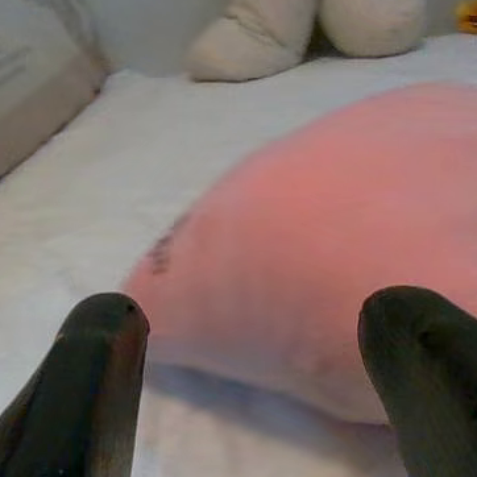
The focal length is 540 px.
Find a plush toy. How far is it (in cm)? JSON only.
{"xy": [369, 17], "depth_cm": 96.7}
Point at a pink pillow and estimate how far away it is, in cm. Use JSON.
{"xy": [448, 189], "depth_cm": 26.6}
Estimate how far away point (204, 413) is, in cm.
33.6
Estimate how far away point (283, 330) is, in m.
0.247
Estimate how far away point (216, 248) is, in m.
0.288
